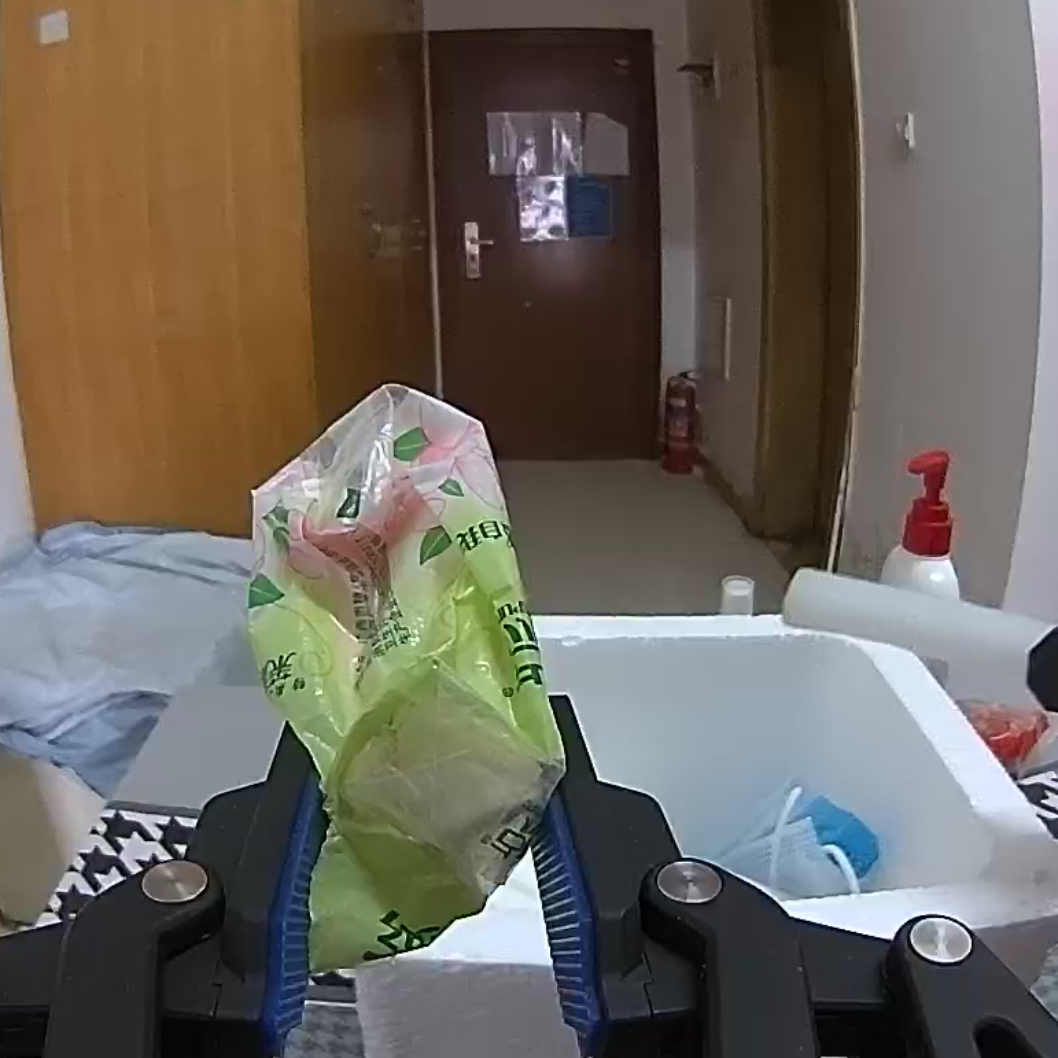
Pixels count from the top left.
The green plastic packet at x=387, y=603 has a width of 3.6 centimetres.
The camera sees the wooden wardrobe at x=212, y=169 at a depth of 131.9 centimetres.
